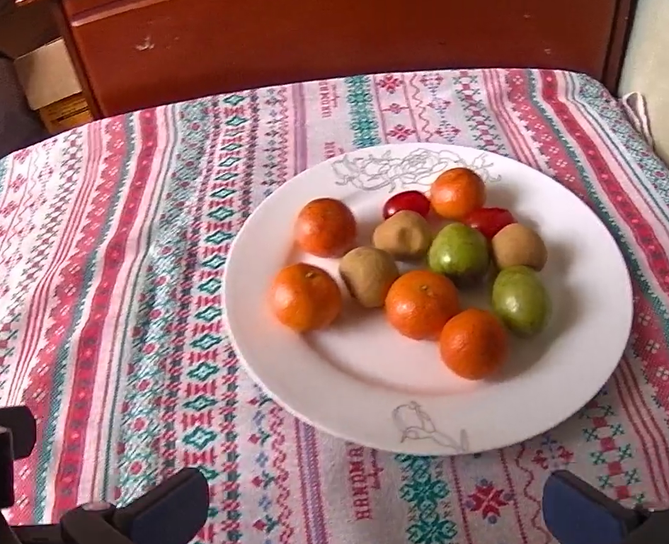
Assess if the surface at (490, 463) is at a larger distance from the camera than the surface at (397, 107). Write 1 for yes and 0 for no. 0
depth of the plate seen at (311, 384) 0.220m or so.
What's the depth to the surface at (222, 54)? Depth: 0.386m.
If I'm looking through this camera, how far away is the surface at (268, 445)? I'd estimate 0.212m.
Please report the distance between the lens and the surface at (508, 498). 0.186m from the camera.
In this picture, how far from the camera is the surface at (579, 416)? Maybe 0.206m.
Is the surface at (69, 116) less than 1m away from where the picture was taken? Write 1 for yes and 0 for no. 1
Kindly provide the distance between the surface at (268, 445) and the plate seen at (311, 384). About 0.032m.
